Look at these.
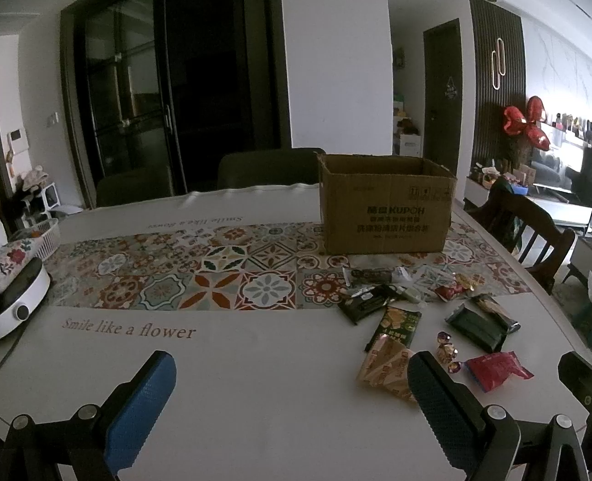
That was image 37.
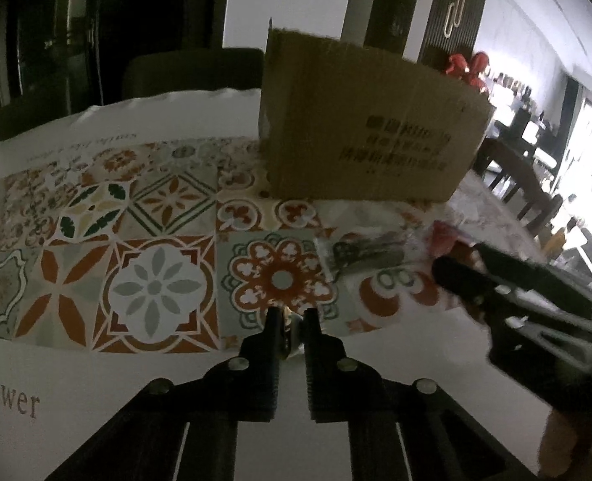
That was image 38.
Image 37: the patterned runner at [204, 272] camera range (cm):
47
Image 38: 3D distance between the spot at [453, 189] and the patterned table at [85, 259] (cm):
40
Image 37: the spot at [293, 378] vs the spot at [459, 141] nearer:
spot at [293, 378]
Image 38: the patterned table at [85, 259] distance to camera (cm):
16
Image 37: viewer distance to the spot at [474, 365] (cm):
25
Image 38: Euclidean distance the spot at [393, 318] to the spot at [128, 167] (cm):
32
